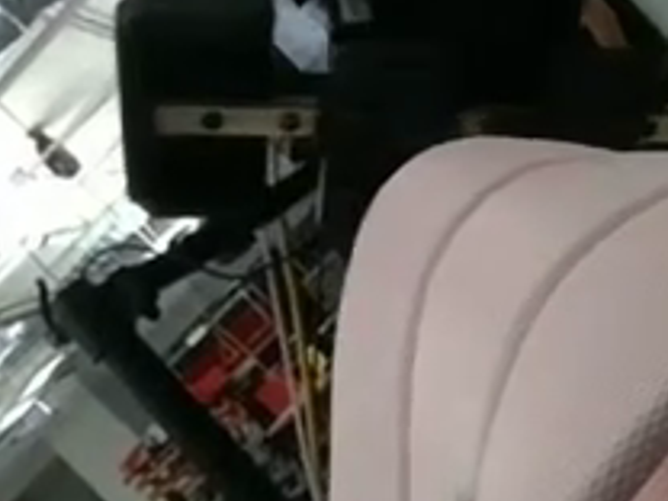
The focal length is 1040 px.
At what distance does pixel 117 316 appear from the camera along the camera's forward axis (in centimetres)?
102.1

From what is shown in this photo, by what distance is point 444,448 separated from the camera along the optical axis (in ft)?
0.37

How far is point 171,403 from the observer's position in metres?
1.00

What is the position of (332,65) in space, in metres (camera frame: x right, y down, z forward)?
(0.000, -0.044, 0.262)

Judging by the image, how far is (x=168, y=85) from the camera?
10.34 inches

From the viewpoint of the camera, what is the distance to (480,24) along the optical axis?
0.28 metres

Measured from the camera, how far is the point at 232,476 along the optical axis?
1.01 m

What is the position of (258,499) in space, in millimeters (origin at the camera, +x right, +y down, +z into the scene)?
(-74, 245, 1009)

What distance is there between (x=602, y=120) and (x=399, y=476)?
0.548ft

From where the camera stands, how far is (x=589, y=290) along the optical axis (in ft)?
0.32

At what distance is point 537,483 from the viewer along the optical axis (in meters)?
0.09

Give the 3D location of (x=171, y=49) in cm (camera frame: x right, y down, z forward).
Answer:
(-3.8, -4.7, 25.9)

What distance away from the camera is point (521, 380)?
0.325 ft
